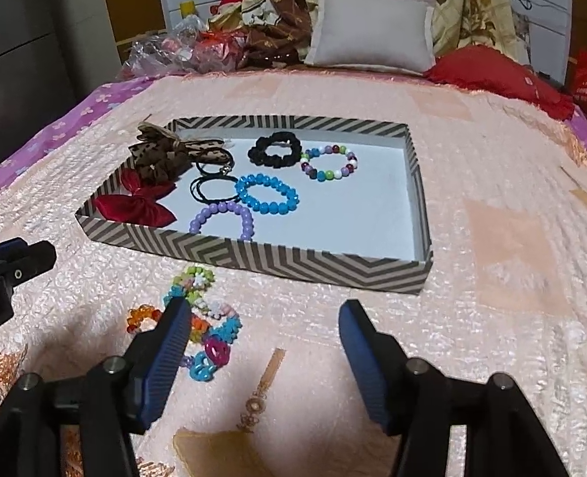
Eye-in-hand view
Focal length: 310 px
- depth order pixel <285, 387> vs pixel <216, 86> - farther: Pixel <216, 86>
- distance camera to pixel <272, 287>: 24 centimetres
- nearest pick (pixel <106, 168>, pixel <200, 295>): Pixel <200, 295>
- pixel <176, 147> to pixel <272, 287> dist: 24 centimetres
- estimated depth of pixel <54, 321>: 21 centimetres
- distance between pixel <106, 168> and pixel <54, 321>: 28 centimetres
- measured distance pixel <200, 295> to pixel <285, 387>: 10 centimetres
